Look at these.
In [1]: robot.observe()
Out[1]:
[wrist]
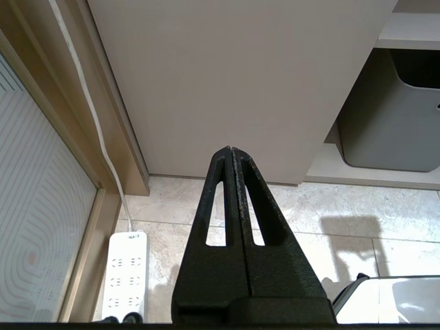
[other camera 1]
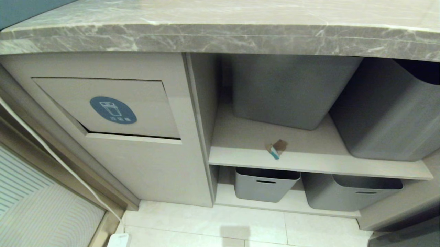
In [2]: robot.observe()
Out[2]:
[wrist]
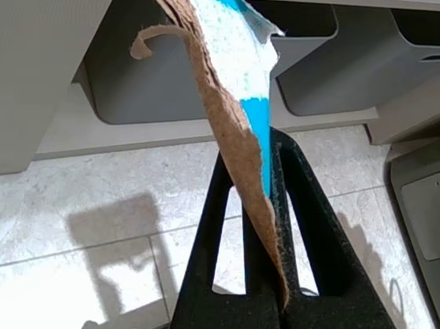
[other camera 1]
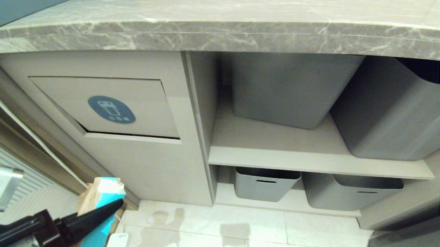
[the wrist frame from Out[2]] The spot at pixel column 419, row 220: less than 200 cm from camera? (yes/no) yes
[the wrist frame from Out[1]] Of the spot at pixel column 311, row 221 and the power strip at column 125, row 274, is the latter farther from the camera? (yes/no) no
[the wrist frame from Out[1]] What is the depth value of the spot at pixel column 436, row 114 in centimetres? 60.6
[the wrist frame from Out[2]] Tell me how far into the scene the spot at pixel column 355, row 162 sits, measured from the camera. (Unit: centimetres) 109.4
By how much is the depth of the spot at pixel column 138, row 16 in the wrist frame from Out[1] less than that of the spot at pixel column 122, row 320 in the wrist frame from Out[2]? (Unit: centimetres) 34.0
